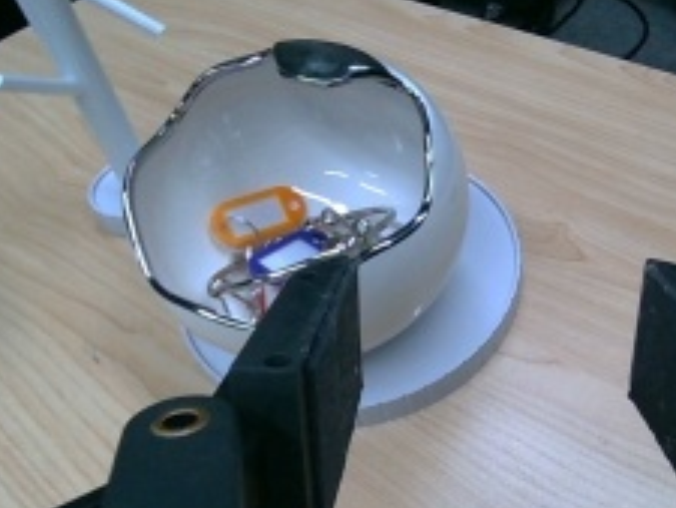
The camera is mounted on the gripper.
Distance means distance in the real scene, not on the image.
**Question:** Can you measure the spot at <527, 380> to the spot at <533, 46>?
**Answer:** 270mm

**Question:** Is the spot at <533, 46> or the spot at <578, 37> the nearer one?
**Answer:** The spot at <533, 46>

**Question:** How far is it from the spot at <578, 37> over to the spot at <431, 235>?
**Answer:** 1581mm

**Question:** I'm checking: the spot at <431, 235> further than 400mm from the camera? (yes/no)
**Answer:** No

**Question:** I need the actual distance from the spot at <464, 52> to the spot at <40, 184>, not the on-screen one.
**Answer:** 288mm

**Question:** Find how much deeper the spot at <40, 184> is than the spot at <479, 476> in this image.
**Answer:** 188mm

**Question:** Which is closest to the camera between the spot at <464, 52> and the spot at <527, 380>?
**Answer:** The spot at <527, 380>

